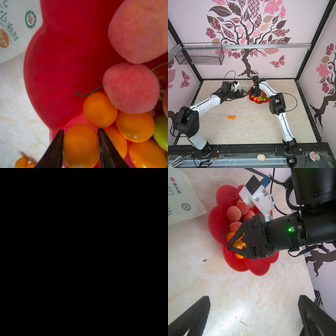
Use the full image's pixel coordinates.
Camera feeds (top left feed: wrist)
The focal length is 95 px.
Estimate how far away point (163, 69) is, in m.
0.082
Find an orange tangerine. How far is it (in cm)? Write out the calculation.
Pixel: (81, 145)
Endpoints: (63, 145), (99, 145)
Size in pixels = 99 - 63 = 36 px
Actual size ~ 2.9 cm
Distance from the camera = focal length * actual size / size in pixels = 95 * 2.9 / 36 = 7.7 cm
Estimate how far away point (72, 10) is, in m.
0.061
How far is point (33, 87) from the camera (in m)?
0.085
